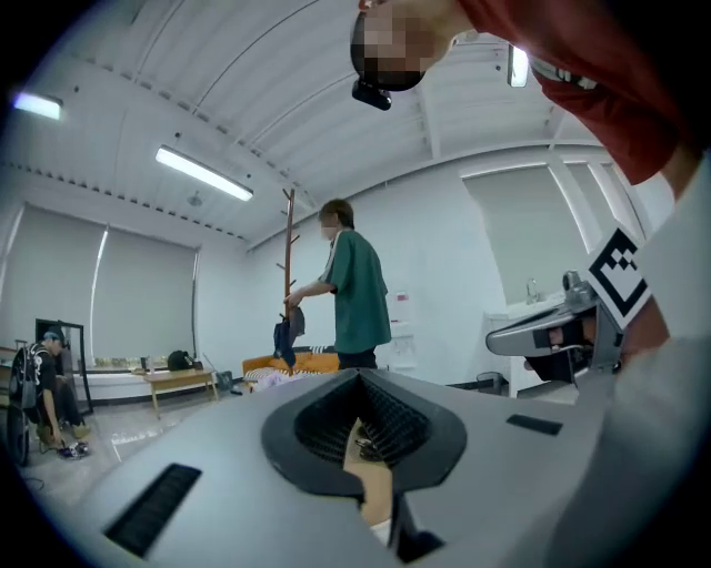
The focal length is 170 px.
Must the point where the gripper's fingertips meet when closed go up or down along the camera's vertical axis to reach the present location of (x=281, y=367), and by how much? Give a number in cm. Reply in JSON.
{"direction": "down", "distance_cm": 102.5}

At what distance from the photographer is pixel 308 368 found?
1776 millimetres

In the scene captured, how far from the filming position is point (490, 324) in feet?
4.836

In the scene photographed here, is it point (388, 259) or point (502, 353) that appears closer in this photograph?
point (502, 353)

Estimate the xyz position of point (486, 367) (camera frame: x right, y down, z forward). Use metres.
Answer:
(1.435, 0.914, 1.453)

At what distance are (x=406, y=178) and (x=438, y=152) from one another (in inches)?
20.91

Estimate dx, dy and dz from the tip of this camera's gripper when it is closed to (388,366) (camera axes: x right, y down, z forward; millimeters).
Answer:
(307, 731, 1380)

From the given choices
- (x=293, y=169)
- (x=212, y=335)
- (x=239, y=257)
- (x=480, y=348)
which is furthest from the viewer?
(x=239, y=257)

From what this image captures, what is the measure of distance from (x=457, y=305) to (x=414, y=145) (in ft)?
6.853

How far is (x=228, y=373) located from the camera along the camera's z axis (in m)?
2.284

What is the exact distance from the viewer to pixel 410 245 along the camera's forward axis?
6.255 ft

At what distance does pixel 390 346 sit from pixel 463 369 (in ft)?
2.981

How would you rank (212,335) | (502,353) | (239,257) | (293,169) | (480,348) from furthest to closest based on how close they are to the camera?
(239,257)
(212,335)
(293,169)
(480,348)
(502,353)

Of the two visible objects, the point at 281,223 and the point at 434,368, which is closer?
the point at 434,368

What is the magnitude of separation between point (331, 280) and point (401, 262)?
1311 mm

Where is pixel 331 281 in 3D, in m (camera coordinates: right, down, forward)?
(-0.119, -0.018, 0.835)

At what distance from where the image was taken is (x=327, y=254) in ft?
7.815

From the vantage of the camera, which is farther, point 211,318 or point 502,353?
point 211,318

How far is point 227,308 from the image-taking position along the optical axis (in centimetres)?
281.9

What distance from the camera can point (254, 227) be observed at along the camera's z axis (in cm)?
311.4

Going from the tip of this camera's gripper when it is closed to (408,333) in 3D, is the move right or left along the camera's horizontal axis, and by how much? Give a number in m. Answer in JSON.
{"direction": "right", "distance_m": 0.508}

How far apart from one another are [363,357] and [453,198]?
6.691 feet

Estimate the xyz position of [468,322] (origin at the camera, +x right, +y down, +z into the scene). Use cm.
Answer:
(122.1, 40.7, 159.0)

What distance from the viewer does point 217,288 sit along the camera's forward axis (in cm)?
270.8

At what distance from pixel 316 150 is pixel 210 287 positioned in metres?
2.973

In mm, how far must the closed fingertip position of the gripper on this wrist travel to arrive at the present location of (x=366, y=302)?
728

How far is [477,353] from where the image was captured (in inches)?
59.64
